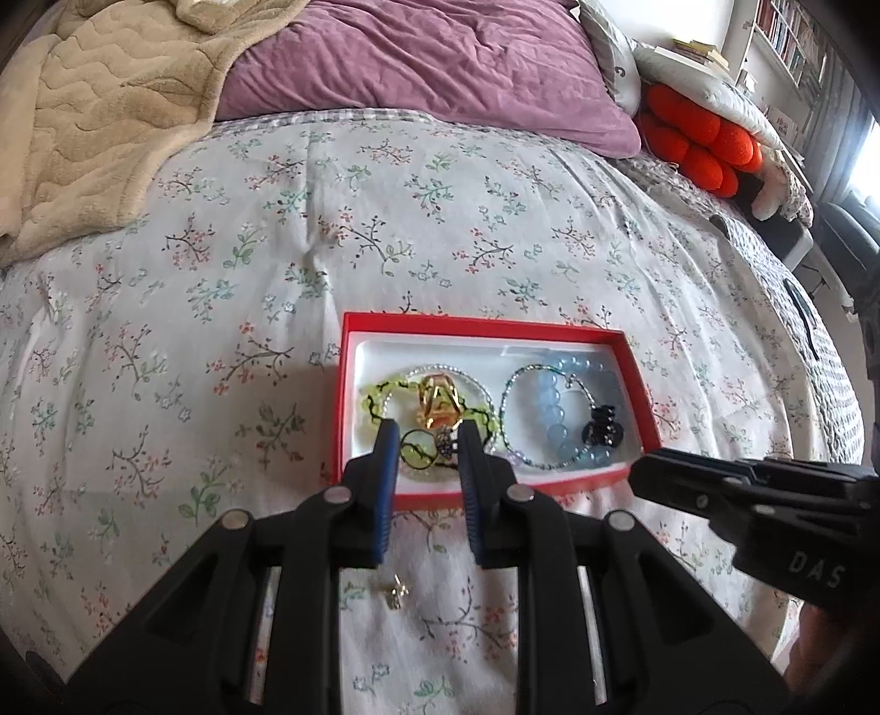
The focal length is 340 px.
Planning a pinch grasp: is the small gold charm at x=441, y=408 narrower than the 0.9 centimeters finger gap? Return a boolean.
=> false
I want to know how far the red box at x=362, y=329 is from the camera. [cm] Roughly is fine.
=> Approximately 18 centimeters.
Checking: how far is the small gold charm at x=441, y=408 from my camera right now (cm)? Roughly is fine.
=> Roughly 16 centimeters from the viewpoint.
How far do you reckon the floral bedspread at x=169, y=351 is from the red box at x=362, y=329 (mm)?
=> The distance is about 146 millimeters.
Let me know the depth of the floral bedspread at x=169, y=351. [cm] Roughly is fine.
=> 19 centimeters or so.
